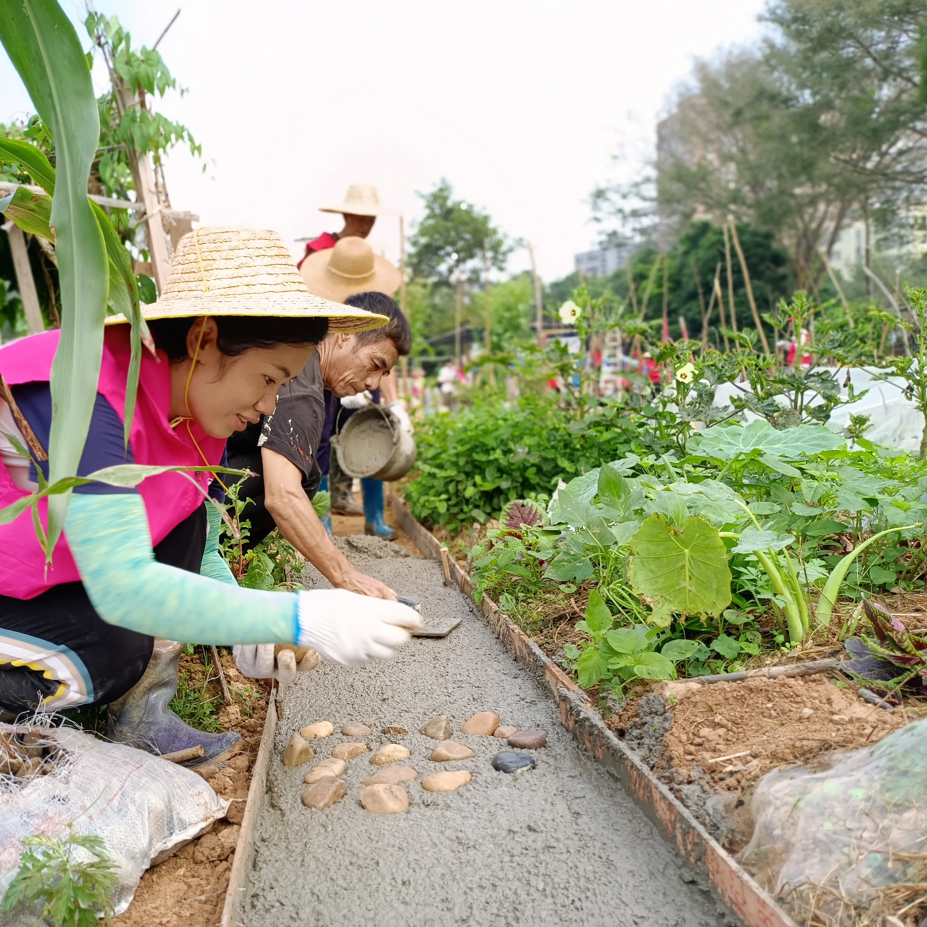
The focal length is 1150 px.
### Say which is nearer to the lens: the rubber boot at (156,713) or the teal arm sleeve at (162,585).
The teal arm sleeve is closest.

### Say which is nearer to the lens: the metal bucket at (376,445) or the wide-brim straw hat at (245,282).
The wide-brim straw hat is closest.

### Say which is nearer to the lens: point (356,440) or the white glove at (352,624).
The white glove at (352,624) is closest.

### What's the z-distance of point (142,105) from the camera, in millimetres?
That's 3204 mm.

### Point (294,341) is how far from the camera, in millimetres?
The camera is 1594 mm from point (294,341).

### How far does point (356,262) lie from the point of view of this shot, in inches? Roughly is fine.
149 in.

